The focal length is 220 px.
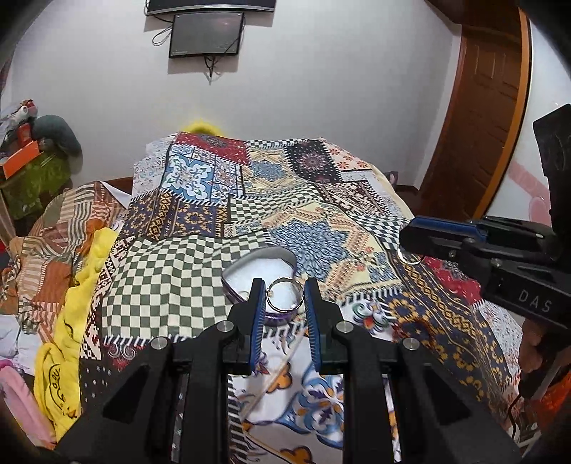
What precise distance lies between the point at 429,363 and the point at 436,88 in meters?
2.303

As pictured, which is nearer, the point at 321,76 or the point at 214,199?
the point at 214,199

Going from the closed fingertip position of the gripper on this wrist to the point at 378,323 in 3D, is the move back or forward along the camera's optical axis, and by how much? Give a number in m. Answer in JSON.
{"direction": "forward", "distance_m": 0.085}

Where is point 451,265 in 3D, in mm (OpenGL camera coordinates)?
(315, -67, -328)

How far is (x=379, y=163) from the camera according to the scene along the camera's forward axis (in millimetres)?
1767

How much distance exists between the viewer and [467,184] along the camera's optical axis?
53.58 inches

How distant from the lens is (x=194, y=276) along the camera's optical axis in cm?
27.7

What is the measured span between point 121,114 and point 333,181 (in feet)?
4.298

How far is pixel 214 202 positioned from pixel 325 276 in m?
0.302

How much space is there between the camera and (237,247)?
1.107 ft

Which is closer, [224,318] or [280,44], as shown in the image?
[224,318]

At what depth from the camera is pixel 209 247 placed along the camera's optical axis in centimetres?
34.3

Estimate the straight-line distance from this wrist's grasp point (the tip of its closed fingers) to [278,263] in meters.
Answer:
0.162

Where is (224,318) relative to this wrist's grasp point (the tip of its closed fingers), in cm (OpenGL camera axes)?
(-7.5, -7.3, -11.5)

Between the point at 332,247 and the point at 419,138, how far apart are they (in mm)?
2023

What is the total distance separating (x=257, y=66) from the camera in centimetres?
103.3

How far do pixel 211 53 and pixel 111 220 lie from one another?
3.229 ft

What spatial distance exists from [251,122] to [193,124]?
0.371 m

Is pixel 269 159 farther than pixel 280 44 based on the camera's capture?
No

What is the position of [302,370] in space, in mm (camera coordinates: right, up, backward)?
(17, -145, -193)

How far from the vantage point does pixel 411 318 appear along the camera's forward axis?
0.725ft

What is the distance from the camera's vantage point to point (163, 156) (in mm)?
476

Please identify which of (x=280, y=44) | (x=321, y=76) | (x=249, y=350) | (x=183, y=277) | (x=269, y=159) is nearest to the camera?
(x=249, y=350)

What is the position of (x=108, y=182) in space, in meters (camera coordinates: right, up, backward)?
(-0.712, 0.190, -0.648)

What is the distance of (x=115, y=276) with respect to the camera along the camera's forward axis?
0.253 m

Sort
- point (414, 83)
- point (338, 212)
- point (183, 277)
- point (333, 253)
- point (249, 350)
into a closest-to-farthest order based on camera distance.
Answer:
point (249, 350) < point (183, 277) < point (333, 253) < point (338, 212) < point (414, 83)

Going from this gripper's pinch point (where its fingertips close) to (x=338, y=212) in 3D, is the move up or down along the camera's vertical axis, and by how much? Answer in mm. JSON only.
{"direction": "up", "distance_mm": 67}
